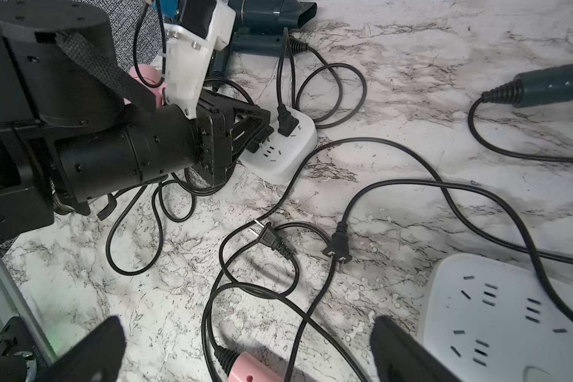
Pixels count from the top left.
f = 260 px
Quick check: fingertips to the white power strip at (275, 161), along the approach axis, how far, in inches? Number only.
10.1
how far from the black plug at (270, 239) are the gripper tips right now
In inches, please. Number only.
8.4
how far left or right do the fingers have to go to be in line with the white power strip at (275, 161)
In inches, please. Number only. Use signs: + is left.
-1.3
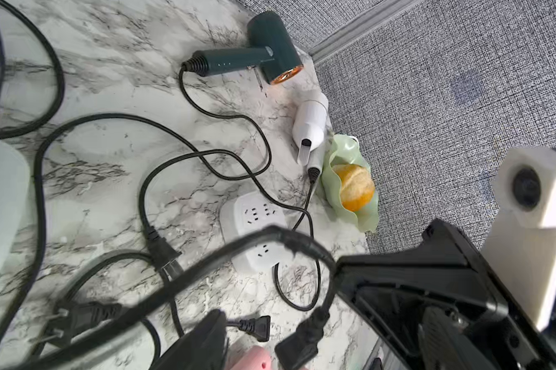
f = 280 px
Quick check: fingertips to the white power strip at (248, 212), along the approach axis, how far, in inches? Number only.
9.1
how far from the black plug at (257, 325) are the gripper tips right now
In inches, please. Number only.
11.3
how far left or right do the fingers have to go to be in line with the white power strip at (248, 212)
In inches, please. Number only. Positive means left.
+3.6
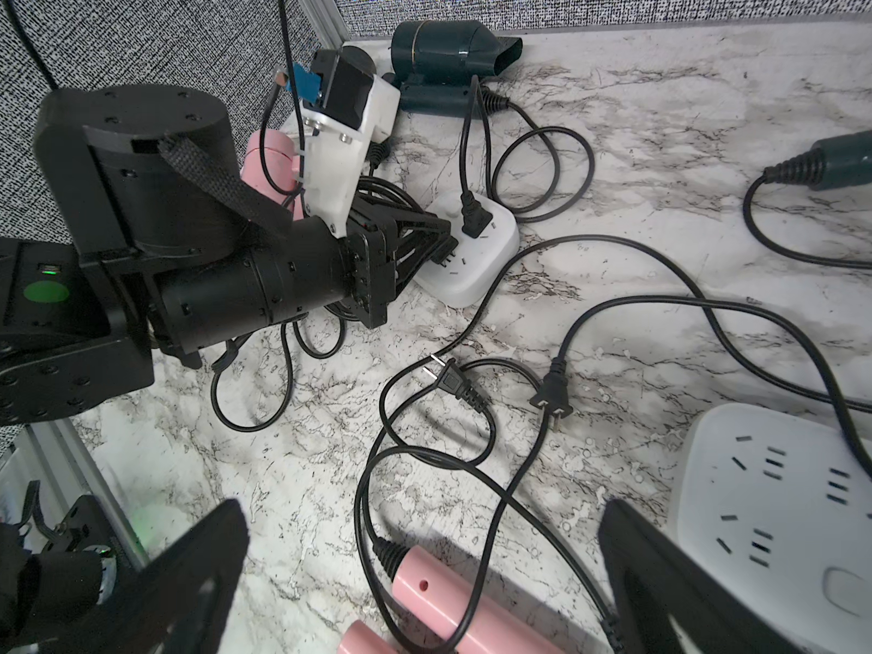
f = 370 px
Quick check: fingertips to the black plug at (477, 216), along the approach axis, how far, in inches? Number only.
10.5
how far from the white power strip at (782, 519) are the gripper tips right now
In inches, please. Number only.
8.5
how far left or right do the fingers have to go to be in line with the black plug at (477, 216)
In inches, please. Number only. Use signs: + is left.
-1.7
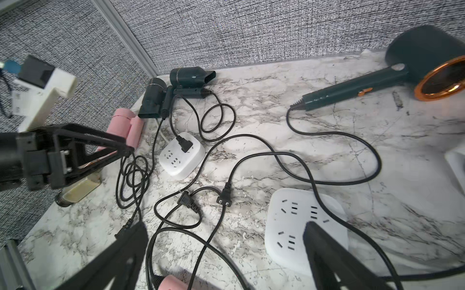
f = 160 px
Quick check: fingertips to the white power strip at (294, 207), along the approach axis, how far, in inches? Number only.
4.4
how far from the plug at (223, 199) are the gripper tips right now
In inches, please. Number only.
8.2
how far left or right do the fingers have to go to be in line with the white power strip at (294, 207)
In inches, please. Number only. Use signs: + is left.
-3.9
